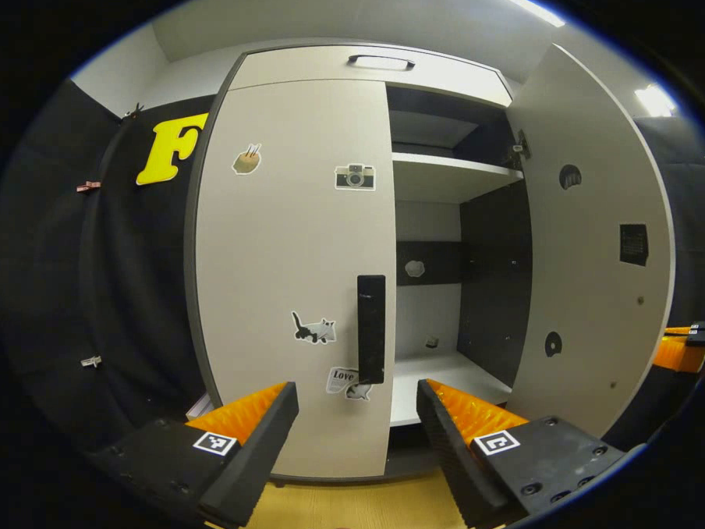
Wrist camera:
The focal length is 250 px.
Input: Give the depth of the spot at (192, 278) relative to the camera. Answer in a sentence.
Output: Along the camera's viewing axis, the spot at (192, 278) is 27.5 cm out.
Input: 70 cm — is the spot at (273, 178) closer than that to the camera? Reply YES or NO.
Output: YES
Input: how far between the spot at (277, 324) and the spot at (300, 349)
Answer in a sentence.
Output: Taking depth into account, the spot at (277, 324) and the spot at (300, 349) are 4.7 cm apart.
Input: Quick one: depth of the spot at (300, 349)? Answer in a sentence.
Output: In camera coordinates, the spot at (300, 349) has a depth of 29.2 cm.
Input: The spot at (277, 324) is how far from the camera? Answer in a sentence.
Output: From the viewpoint of this photo, the spot at (277, 324) is 28.9 cm away.
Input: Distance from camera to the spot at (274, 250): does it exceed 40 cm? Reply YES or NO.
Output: NO
